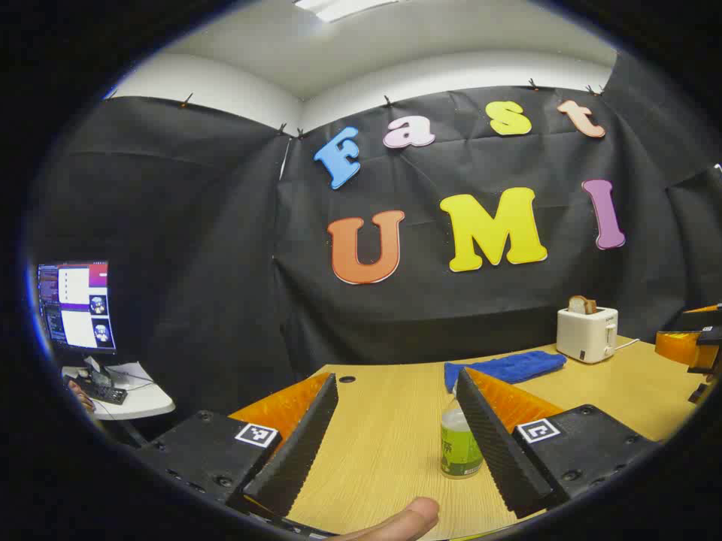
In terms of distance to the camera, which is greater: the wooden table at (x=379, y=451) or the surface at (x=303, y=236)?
the surface at (x=303, y=236)
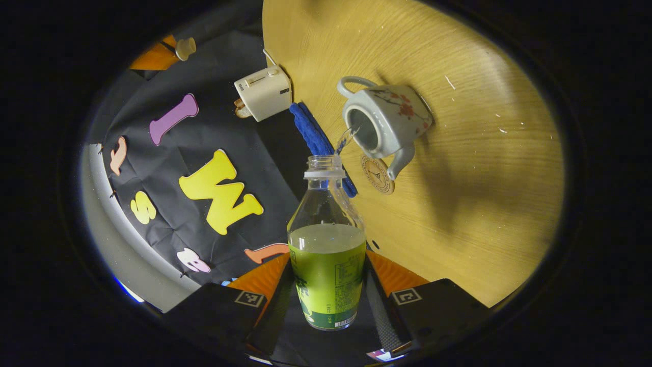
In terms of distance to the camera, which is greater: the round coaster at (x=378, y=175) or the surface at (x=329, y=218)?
the round coaster at (x=378, y=175)
